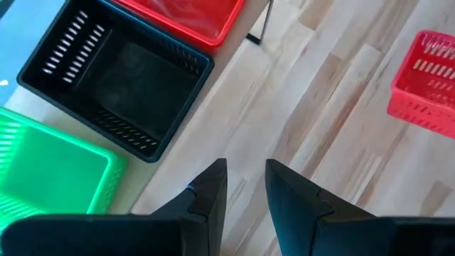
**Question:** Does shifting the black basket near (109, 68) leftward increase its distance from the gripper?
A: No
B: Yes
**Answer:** B

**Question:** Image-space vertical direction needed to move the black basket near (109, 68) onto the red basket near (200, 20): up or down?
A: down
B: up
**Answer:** B

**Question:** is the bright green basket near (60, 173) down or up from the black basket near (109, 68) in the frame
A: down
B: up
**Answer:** A

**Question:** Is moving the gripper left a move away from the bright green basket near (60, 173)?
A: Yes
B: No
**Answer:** B

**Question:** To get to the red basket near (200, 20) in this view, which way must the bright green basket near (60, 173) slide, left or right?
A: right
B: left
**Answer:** A

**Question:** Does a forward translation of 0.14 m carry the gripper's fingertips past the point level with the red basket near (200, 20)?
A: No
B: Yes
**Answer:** A

